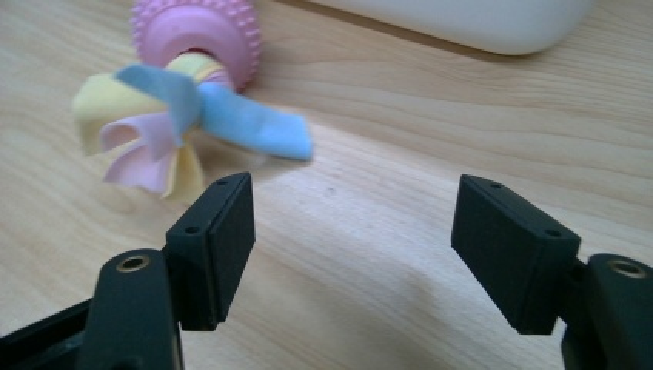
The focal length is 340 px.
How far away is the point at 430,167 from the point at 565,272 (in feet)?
0.274

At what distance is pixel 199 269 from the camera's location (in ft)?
0.222

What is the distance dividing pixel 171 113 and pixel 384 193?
0.087 meters

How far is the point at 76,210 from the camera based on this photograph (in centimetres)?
14.8

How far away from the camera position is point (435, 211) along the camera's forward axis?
0.135 metres

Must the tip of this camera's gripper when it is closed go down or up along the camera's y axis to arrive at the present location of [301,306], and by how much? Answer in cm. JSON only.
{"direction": "down", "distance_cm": 3.7}

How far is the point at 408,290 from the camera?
0.398ft

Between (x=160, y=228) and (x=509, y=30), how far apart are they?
18.3 cm

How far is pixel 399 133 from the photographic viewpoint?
157 millimetres

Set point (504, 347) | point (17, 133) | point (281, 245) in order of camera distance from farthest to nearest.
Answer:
point (17, 133) → point (281, 245) → point (504, 347)

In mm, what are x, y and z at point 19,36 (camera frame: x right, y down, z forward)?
(-201, -97, 219)

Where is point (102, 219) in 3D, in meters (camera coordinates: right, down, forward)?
(-0.097, 0.015, 0.145)

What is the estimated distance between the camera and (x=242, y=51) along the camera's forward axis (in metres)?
0.149

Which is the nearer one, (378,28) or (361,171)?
(361,171)

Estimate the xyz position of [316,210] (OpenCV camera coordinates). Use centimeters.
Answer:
(-0.4, 1.1, 14.0)

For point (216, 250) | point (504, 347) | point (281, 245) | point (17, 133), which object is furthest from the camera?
point (17, 133)

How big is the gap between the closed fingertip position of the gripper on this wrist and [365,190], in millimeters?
32

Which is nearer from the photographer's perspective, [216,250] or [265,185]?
[216,250]

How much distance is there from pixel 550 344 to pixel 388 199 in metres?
0.073

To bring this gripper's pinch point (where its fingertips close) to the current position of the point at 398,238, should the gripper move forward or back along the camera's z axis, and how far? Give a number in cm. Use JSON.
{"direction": "forward", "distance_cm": 1.9}

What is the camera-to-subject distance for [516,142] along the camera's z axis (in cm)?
15.1

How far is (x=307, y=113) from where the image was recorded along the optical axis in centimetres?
16.7

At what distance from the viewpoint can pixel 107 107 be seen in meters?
0.113

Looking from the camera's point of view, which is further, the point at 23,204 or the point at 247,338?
the point at 23,204

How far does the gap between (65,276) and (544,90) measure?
231 millimetres

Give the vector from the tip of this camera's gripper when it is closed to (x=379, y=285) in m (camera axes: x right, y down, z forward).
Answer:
(0.011, 0.031, 0.010)

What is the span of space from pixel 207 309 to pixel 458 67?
169 mm
